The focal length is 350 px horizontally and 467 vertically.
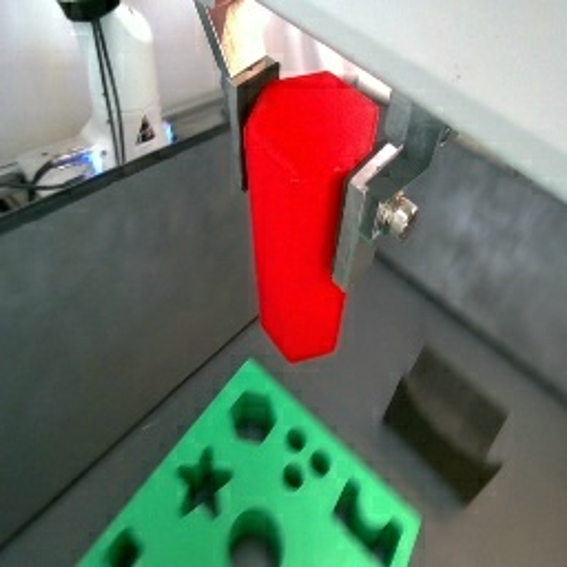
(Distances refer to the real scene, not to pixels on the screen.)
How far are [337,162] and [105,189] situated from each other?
378 millimetres

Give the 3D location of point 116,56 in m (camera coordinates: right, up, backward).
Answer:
(-0.242, 0.260, -0.518)

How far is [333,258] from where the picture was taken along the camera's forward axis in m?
0.134

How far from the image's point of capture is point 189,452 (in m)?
0.361

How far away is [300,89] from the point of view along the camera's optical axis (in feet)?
0.429

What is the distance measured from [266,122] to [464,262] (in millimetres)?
568

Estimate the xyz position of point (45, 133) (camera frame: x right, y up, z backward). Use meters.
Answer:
(-0.510, 0.252, -0.757)

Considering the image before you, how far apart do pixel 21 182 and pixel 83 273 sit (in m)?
0.420

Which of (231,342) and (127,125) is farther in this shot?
(127,125)

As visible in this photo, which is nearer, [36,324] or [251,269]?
[36,324]

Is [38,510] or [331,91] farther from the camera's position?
[38,510]

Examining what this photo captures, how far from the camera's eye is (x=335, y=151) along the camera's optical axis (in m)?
0.113

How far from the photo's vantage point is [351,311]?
0.570 metres

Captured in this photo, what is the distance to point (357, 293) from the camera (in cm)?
59.5

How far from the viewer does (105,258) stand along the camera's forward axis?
40.6 centimetres

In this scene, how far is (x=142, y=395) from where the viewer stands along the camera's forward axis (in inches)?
16.71

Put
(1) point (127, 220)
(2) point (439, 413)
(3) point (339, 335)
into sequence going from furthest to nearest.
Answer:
(3) point (339, 335) → (2) point (439, 413) → (1) point (127, 220)

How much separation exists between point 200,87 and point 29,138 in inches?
17.55

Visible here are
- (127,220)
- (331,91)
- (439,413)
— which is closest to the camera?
(331,91)

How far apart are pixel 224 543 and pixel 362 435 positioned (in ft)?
0.684

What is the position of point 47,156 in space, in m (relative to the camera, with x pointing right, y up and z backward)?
(-0.474, 0.202, -0.710)

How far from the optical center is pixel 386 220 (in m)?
0.104

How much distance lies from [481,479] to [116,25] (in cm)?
65.1
